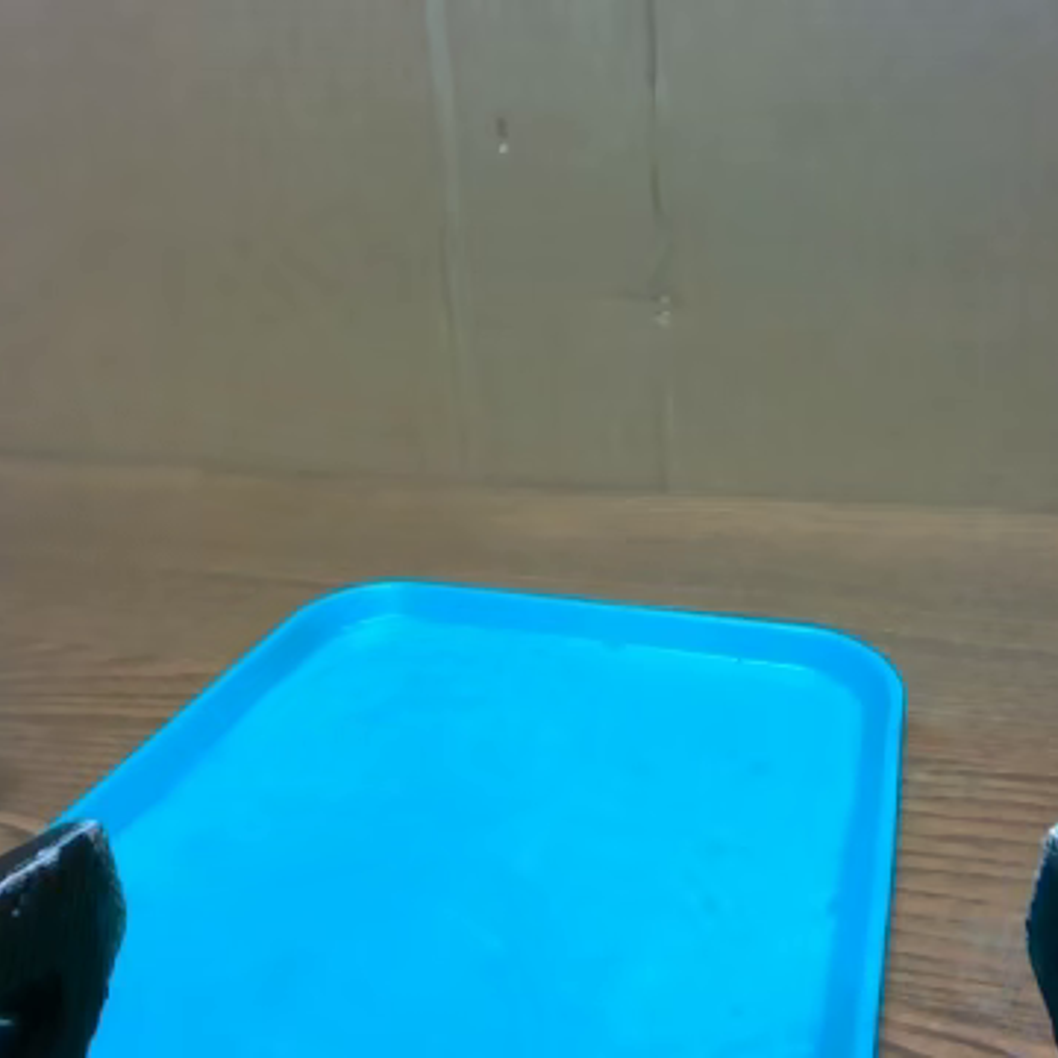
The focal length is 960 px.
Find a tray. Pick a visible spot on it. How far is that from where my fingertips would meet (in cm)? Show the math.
Where the fingertips would meet: pixel (568, 875), depth ≈ 9.5 cm
Tray: pixel (504, 824), depth ≈ 36.3 cm
Ahead = object depth − fingertip depth = 36.3 − 9.5 = 26.8 cm
Right of the fingertips ≈ -2.5 cm
Down from the fingertips ≈ 7.9 cm
Total distance = √(ahead² + right² + down²) = √(26.8² + (-2.5)² + 7.9²) = 28.1 cm
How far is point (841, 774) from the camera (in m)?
0.372
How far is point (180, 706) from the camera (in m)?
0.455
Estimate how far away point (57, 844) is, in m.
0.085
